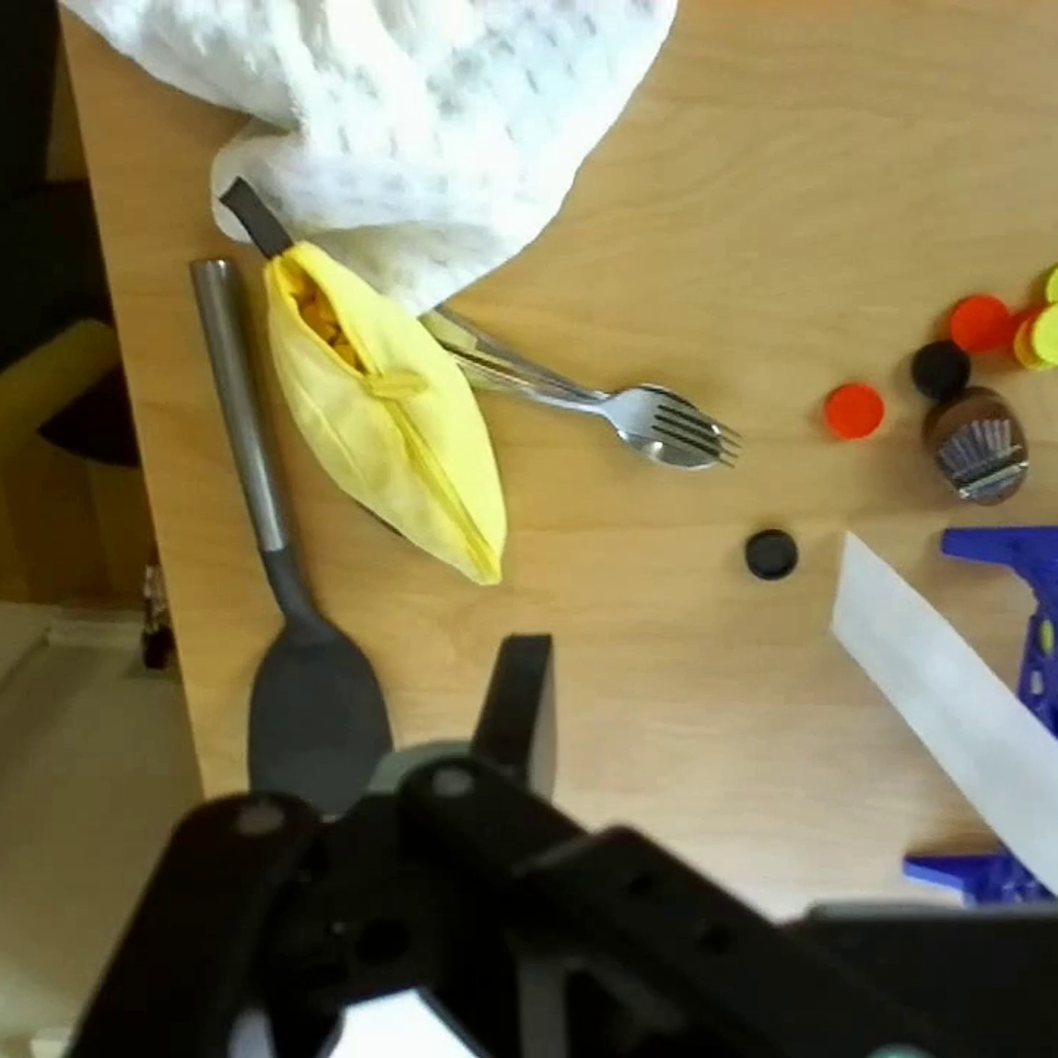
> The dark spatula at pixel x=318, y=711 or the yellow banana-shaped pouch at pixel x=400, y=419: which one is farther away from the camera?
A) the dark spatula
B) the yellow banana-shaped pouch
A
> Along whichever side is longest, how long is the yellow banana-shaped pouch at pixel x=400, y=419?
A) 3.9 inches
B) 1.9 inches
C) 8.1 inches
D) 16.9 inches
C
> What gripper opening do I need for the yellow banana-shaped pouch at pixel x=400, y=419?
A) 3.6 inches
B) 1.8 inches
A
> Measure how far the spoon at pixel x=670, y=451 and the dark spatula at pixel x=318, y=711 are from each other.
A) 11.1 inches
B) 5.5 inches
A
